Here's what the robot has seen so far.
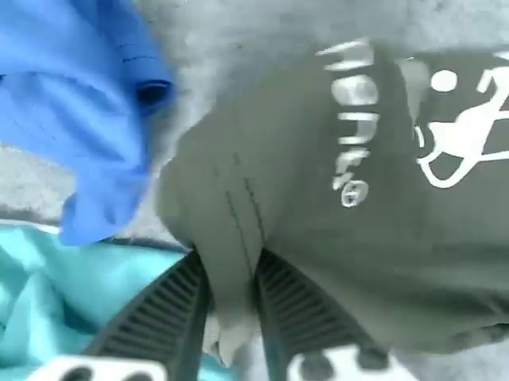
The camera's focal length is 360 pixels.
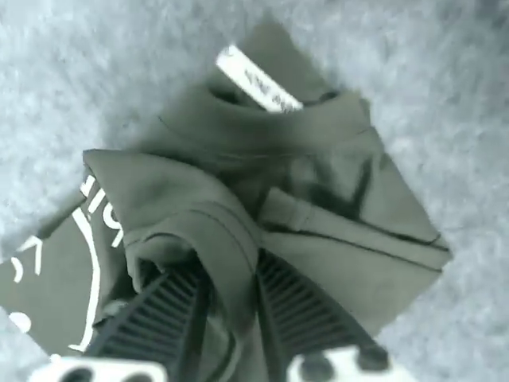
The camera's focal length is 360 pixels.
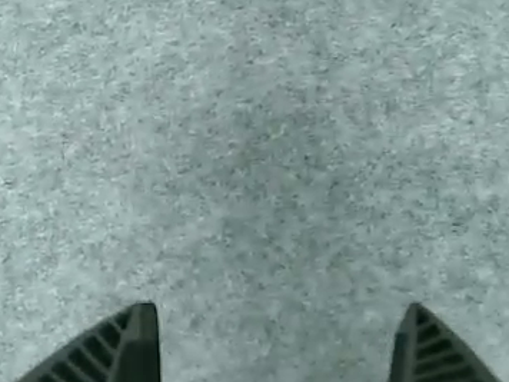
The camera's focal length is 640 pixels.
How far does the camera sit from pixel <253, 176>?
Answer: 10.9 inches
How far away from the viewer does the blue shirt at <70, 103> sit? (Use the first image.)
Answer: 5.6 inches
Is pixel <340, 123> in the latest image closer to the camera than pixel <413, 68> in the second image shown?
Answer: no
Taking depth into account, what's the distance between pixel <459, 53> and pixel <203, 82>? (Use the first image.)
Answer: 4.8 inches
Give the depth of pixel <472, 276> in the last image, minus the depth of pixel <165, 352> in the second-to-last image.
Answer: 7.1 inches
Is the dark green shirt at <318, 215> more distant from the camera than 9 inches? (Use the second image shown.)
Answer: no
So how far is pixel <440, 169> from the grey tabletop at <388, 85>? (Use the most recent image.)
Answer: 1.7 inches
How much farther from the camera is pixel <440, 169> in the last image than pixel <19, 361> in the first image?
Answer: 3.9 inches
